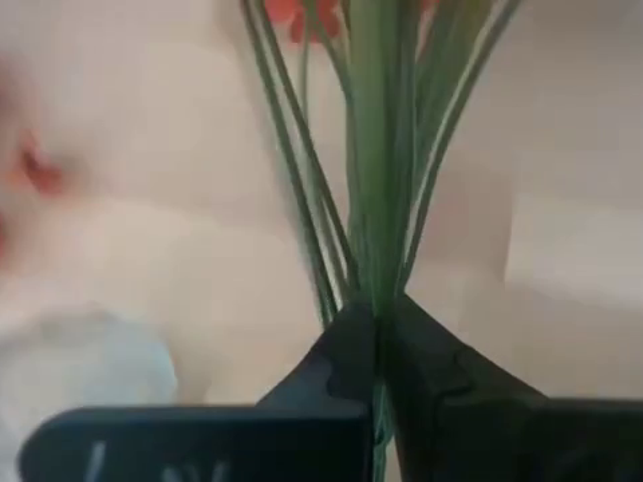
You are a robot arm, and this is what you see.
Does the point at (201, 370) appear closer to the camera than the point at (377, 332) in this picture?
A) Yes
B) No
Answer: B)
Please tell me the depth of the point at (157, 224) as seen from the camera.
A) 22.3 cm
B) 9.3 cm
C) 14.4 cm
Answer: A)
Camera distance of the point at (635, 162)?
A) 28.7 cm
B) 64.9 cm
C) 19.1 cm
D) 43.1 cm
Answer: C)
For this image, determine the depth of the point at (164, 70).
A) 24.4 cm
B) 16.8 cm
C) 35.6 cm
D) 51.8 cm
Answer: A)
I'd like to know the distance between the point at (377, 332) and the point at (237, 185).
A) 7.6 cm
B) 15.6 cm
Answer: B)
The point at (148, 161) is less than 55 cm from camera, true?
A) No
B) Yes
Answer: B)
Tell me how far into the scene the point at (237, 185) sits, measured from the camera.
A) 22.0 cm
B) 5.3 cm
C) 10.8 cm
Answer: A)
